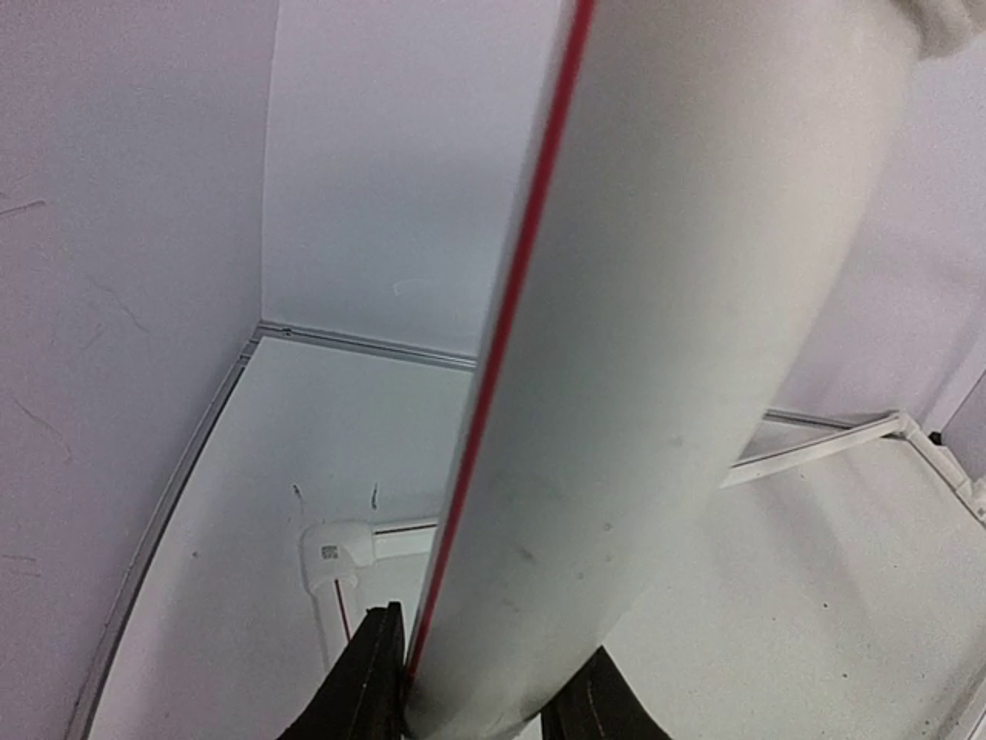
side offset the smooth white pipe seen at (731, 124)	0.02 m right
